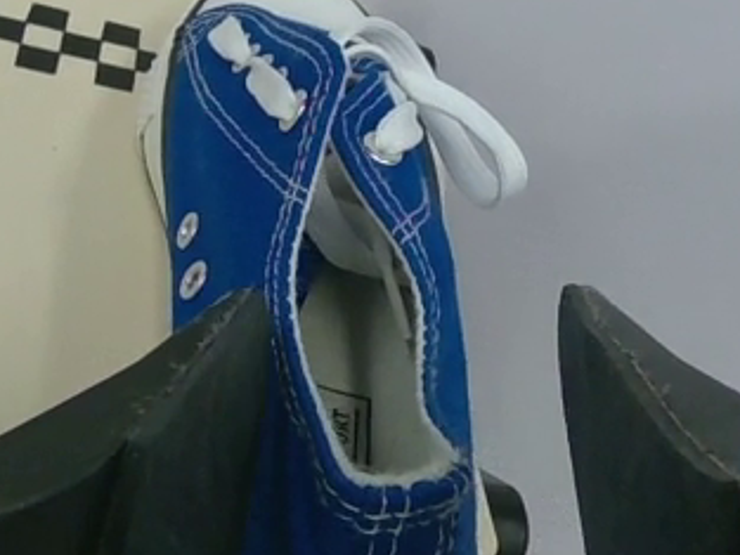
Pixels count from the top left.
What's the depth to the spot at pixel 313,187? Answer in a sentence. The depth of the spot at pixel 313,187 is 17.8 cm.
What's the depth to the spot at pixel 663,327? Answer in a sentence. The depth of the spot at pixel 663,327 is 53.1 cm.
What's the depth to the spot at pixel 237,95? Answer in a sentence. The depth of the spot at pixel 237,95 is 21.5 cm.
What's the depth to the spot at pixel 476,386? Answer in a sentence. The depth of the spot at pixel 476,386 is 56.5 cm.
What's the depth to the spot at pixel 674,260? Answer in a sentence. The depth of the spot at pixel 674,260 is 49.3 cm.
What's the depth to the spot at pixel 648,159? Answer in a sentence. The depth of the spot at pixel 648,159 is 44.2 cm.
